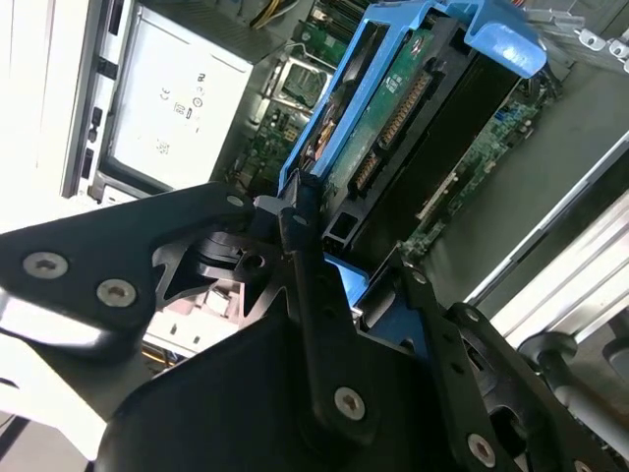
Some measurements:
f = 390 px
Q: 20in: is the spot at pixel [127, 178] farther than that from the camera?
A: No.
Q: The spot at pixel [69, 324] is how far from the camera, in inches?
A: ~2.4in.
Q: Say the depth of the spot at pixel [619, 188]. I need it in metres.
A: ~0.259m.
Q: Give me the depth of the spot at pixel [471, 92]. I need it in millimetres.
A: ~109mm.
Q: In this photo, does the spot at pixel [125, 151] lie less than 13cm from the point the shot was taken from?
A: No.
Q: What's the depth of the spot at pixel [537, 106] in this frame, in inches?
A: ~14.7in.
